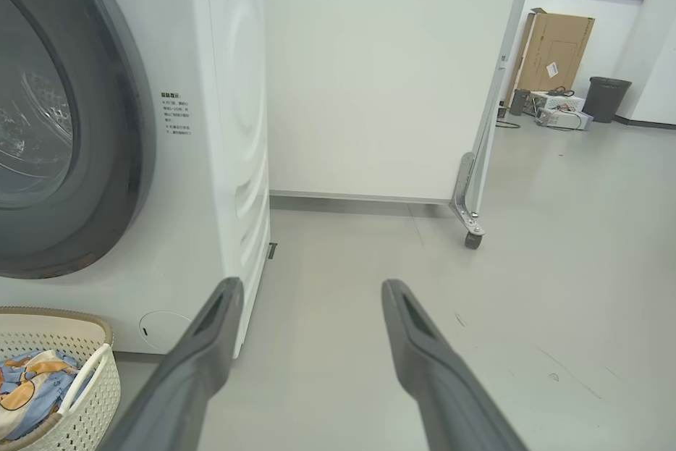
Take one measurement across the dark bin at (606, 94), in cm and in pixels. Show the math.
Physical size ≈ 25.3 cm
Edges: (600, 121), (611, 78)
Size in pixels = √((611 - 600)² + (121 - 78)²) = 44 px
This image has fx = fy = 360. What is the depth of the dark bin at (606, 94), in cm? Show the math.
Depth = focal length × physical size / size in pixels = 360 × 25.3 / 44 = 207.0 cm
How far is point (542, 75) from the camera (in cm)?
223.3
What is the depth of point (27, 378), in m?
0.42
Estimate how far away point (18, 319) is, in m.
0.50
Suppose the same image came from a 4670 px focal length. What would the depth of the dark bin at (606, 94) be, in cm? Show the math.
Depth = focal length × physical size / size in pixels = 4670 × 25.3 / 44 = 2685.2 cm
